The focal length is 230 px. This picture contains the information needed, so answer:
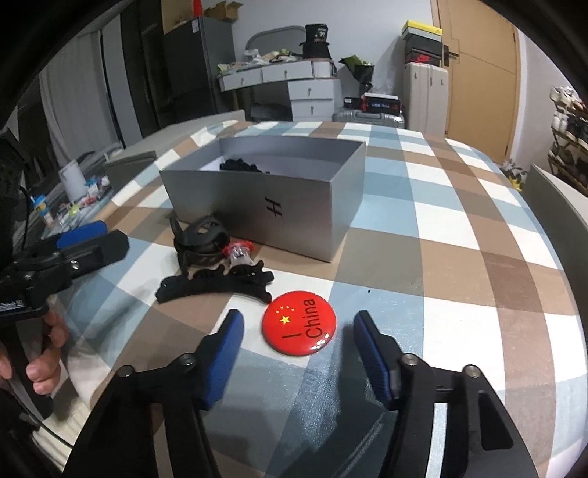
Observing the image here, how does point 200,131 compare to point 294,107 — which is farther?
point 294,107

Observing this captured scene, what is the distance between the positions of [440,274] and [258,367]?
0.140m

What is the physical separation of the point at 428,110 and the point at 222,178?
163.2 cm

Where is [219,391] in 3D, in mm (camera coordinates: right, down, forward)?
(-30, 51, 70)

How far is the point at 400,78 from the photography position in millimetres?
1360

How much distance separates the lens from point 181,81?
142.1 centimetres

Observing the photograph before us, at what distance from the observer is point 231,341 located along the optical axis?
9.5cm

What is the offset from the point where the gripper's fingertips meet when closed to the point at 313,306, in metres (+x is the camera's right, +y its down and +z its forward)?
(0.007, -0.007, 0.002)

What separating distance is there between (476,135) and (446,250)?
2262 mm

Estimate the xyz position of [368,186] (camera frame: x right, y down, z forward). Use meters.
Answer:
(0.079, -0.079, 0.244)

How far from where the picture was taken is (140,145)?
527 mm

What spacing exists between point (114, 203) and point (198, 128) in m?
0.303

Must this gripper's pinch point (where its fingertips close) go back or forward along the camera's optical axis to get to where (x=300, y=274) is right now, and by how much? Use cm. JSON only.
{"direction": "forward", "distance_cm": 3.1}

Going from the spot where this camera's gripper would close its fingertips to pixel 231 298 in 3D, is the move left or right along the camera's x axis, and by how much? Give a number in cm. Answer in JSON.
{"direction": "left", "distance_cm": 4.8}

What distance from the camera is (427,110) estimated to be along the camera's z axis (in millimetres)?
1125

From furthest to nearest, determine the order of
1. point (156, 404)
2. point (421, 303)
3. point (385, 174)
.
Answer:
point (385, 174), point (421, 303), point (156, 404)

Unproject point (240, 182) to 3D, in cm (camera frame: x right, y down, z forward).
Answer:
(-4.2, -5.1, 15.1)

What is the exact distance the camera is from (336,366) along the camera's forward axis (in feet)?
0.362

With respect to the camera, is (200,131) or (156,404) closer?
(156,404)

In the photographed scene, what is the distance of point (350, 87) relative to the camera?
4.994ft

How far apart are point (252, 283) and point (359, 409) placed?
3.92 inches

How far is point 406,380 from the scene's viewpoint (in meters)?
0.064

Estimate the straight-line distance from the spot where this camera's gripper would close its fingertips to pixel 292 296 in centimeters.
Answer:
1.5

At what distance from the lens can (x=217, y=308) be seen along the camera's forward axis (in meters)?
0.144

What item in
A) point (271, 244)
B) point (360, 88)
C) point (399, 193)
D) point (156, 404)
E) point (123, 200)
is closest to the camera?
point (156, 404)

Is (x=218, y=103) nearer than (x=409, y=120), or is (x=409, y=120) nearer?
(x=409, y=120)

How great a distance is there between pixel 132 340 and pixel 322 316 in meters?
0.139
